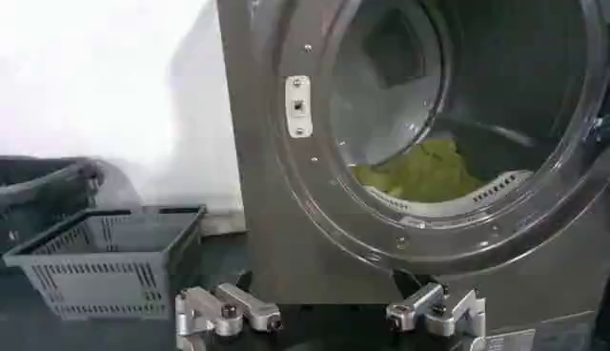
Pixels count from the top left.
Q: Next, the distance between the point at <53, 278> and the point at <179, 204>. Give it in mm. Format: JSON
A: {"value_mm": 285}
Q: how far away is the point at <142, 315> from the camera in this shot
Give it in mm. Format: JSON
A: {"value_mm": 575}
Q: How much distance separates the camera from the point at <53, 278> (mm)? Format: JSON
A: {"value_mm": 551}
